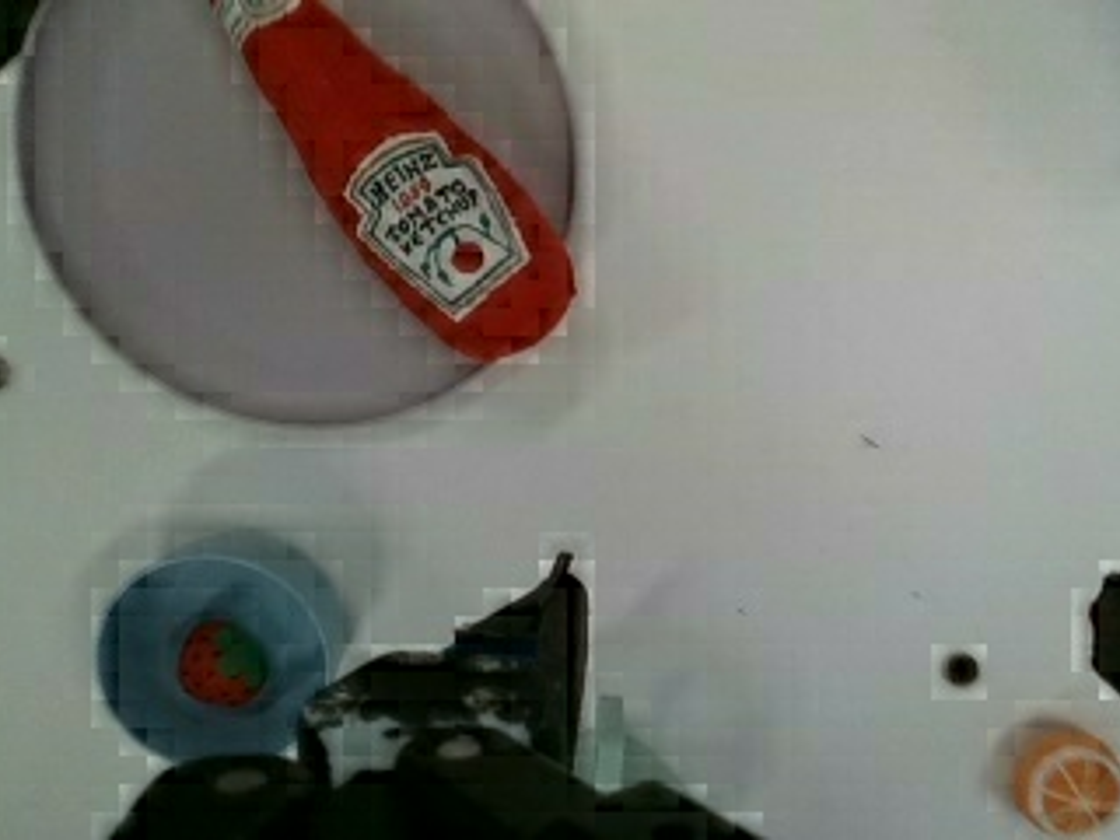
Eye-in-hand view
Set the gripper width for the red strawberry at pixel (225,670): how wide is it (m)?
~0.040 m
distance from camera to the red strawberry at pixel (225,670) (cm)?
~49.6 cm
